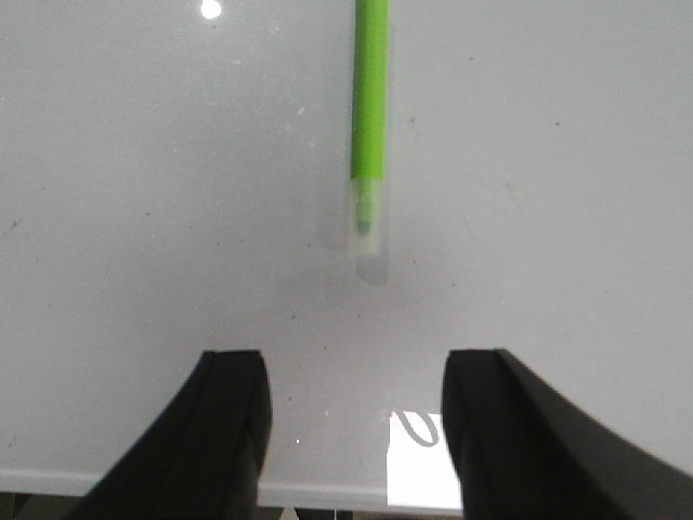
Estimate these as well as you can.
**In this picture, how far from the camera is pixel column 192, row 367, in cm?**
25.3

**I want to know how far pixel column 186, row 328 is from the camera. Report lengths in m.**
0.255

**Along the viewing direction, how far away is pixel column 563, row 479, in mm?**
76

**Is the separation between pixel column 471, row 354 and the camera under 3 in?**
no

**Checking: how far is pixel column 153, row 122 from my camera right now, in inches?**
10.5

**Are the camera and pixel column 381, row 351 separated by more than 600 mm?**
no

